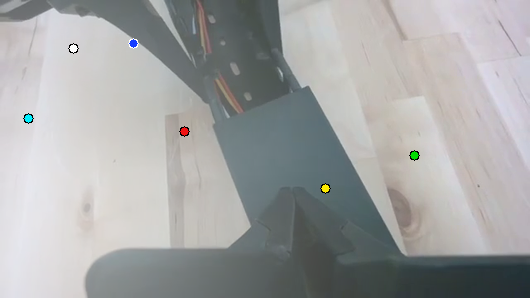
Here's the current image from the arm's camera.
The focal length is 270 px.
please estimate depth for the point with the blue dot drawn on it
About 19.4 cm.

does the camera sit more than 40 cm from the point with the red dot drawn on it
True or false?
false

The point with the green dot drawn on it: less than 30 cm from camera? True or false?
true

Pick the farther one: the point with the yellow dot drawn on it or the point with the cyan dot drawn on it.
The point with the cyan dot drawn on it is further.

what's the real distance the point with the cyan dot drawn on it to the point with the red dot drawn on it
I get 10.9 cm.

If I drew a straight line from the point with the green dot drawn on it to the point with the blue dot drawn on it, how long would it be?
The distance is about 20.6 cm.

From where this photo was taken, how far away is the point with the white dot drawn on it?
About 19.5 cm.

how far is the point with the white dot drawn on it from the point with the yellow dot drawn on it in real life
~20.9 cm

